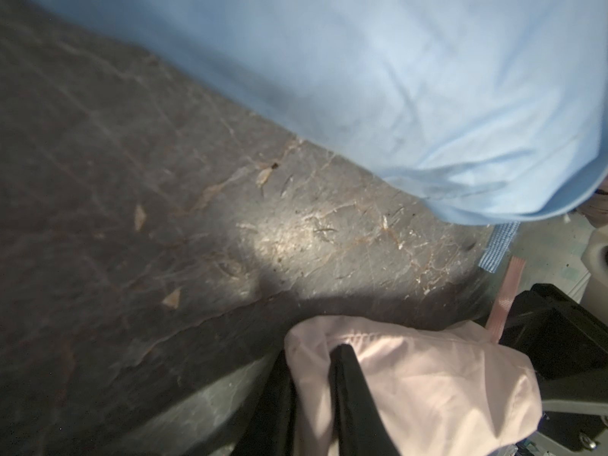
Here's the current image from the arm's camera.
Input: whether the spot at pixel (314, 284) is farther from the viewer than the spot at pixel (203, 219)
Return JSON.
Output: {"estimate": true}
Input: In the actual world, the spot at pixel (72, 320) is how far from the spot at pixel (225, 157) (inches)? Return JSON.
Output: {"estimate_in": 2.0}
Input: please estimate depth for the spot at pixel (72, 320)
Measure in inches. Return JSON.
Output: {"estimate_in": 2.5}
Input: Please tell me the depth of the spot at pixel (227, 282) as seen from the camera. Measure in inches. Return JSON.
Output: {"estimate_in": 3.2}
